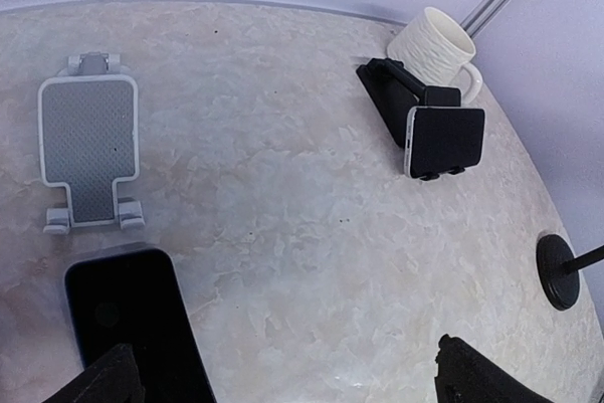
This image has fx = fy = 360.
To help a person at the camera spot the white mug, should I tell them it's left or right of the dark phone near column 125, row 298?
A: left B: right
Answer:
B
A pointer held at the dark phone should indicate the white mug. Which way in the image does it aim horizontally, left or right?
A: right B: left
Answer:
A
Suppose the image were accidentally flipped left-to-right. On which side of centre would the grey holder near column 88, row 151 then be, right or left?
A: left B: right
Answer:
B
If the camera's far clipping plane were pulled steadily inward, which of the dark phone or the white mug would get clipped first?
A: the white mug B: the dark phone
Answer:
A
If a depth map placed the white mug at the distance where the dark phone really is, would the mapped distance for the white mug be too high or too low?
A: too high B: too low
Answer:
B
